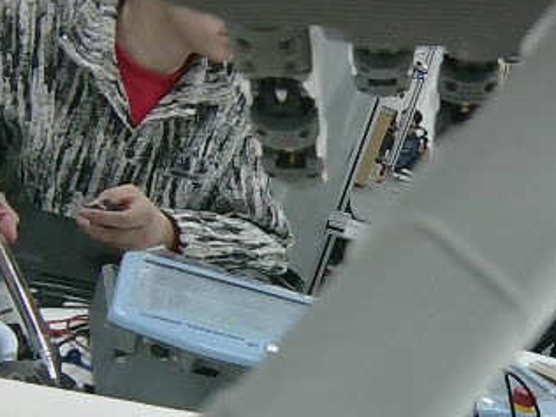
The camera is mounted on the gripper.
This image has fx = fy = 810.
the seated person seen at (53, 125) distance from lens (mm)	1151
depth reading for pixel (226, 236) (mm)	1128
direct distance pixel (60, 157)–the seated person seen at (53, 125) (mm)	43
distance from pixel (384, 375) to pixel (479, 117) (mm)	27
